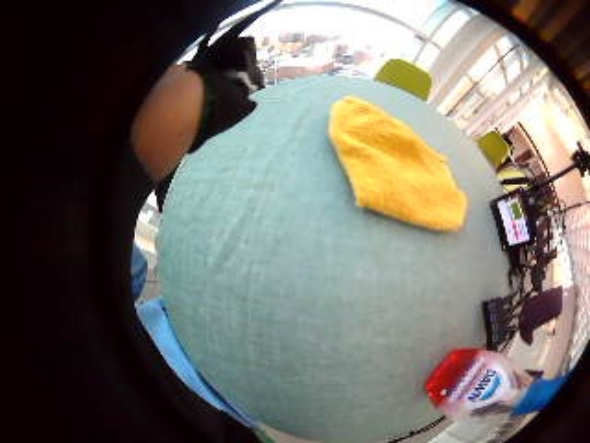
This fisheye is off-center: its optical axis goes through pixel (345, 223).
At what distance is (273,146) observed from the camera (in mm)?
159

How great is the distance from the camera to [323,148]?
0.542 ft

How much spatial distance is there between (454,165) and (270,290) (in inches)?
13.16

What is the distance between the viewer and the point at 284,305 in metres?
0.119

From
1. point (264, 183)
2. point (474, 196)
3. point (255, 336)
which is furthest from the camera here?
point (474, 196)

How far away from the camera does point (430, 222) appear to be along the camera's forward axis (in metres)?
0.154

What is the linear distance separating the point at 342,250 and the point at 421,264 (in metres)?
0.091

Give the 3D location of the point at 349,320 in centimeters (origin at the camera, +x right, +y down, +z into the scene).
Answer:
(0.3, 9.1, 12.3)

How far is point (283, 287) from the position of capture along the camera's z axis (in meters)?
0.124

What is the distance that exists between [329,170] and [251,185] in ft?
0.293

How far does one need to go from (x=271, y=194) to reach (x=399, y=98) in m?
0.348

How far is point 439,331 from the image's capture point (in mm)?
131

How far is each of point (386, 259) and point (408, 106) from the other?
0.334 meters

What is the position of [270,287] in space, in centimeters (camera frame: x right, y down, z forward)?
(-7.1, 5.9, 12.2)

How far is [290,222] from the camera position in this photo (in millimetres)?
140

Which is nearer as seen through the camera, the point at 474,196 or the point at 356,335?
the point at 356,335

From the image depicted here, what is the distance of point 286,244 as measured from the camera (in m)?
0.135

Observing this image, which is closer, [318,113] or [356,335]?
[356,335]

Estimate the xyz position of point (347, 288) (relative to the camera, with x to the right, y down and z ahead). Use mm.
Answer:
(2, 62, 136)

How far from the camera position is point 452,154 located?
23.0 cm

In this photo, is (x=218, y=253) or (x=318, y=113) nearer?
(x=218, y=253)

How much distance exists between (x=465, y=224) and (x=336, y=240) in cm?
17.9

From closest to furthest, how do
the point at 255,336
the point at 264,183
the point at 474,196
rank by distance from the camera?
the point at 255,336 → the point at 264,183 → the point at 474,196
